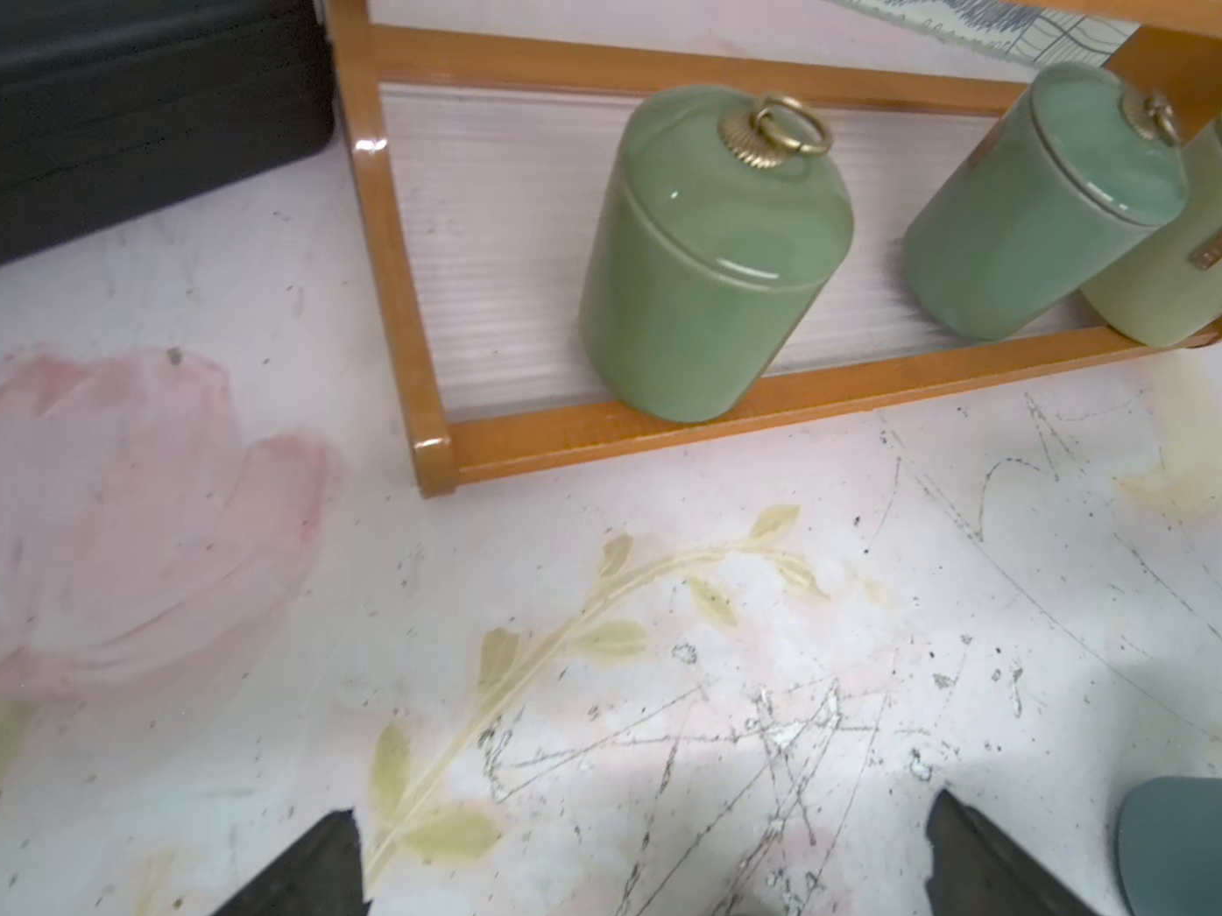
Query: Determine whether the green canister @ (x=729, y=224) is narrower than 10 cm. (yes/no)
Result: yes
